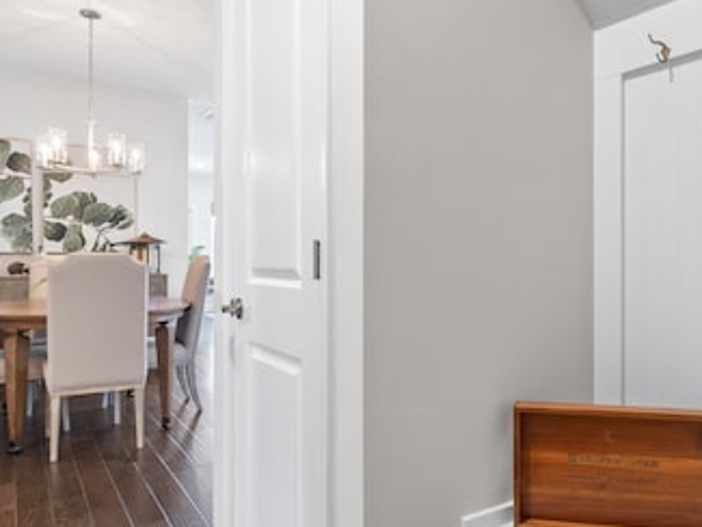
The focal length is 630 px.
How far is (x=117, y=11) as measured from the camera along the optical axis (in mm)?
4390

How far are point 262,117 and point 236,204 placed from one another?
33 centimetres

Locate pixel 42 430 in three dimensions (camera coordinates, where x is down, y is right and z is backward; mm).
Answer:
(969, -1742, -4230)

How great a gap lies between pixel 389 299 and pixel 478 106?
0.48 metres

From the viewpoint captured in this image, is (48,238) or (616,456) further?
(48,238)

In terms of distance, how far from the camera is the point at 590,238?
1520 millimetres

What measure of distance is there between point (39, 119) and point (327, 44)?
17.6 feet

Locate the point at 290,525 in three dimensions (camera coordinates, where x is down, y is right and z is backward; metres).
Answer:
(0.65, -0.13, -1.66)

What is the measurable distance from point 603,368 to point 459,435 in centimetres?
43

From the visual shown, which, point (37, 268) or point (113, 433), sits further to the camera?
point (37, 268)

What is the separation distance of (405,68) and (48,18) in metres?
4.10

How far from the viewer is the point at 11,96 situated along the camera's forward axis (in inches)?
236

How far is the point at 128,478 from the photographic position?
3.26 m

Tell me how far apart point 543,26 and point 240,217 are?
1073 mm

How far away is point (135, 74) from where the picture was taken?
19.4 feet

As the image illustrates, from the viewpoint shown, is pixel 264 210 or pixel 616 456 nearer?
pixel 616 456

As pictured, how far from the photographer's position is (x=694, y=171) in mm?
1268

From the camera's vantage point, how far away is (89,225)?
20.5 feet

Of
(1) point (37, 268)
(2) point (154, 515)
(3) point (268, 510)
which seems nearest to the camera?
(3) point (268, 510)

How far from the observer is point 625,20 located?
4.61ft

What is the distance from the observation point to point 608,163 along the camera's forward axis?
1.47 metres

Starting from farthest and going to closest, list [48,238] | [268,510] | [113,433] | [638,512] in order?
[48,238] → [113,433] → [268,510] → [638,512]

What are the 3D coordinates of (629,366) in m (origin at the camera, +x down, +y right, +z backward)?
(0.25, 0.68, -1.44)
